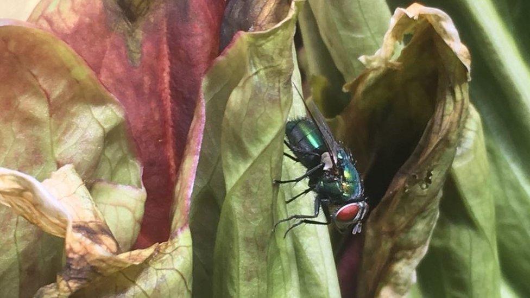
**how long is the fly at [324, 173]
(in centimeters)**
1.1 centimeters

